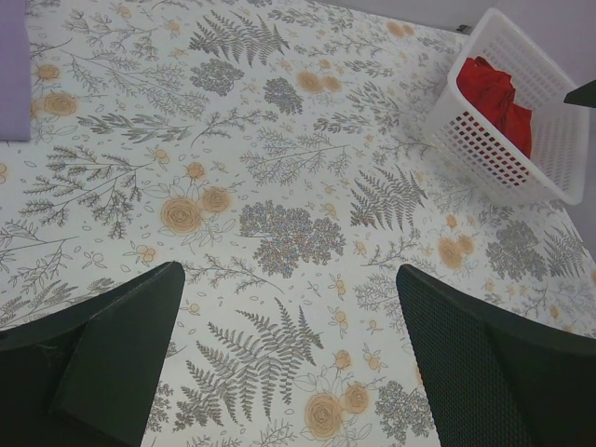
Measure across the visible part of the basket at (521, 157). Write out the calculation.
Real size ≈ 26.6 cm
Edges: (453, 64), (583, 188)
Apparent size = √((583 - 453)² + (188 - 64)²) = 180 px
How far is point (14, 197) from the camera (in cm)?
30.5
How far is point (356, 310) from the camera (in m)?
0.406
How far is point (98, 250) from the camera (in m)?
0.317
